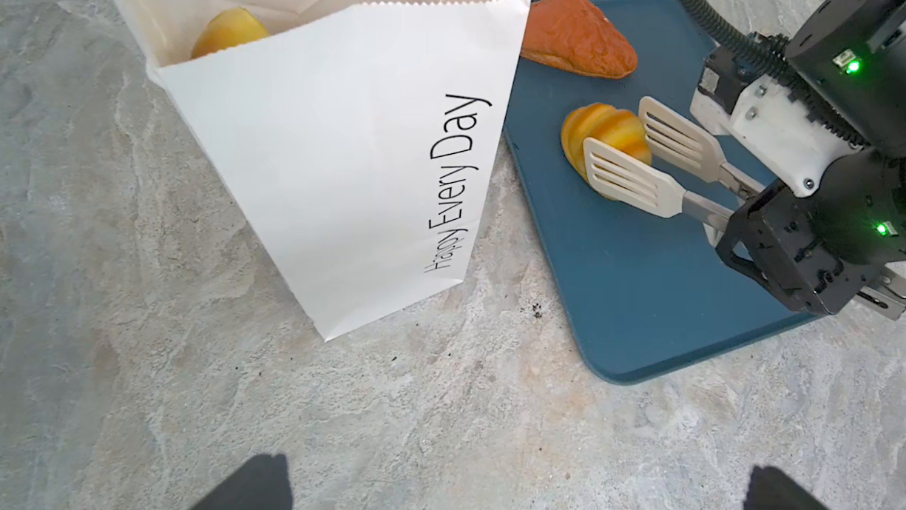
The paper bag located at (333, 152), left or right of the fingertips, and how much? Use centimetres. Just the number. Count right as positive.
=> -6.8
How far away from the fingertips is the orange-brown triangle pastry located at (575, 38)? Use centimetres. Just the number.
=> 43.6
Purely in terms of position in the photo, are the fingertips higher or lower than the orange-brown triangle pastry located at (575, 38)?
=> lower
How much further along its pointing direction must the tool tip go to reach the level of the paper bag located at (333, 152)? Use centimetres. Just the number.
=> 11.2
